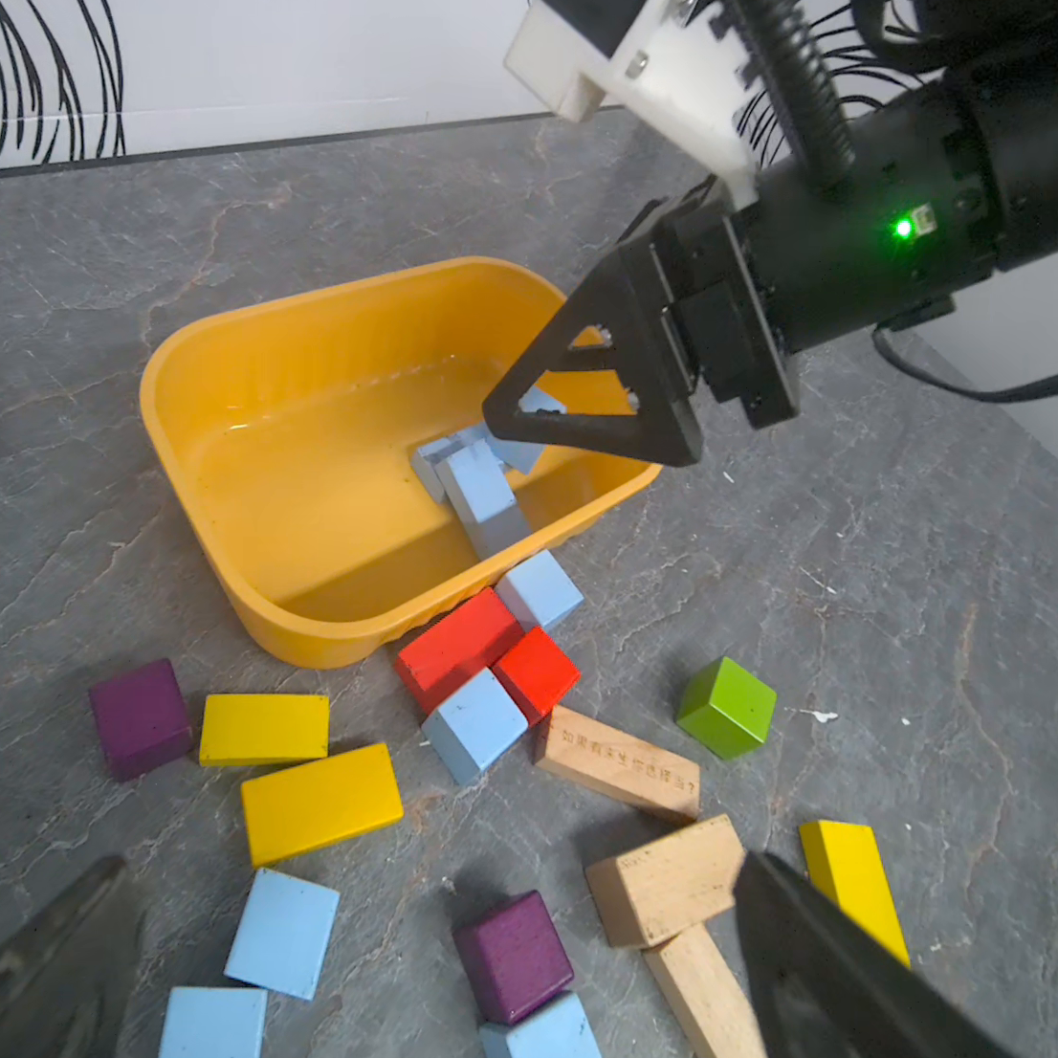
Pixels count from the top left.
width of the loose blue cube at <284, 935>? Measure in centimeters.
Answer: Approximately 3.0cm.
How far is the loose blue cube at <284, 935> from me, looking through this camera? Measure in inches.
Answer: Approximately 8.4in.
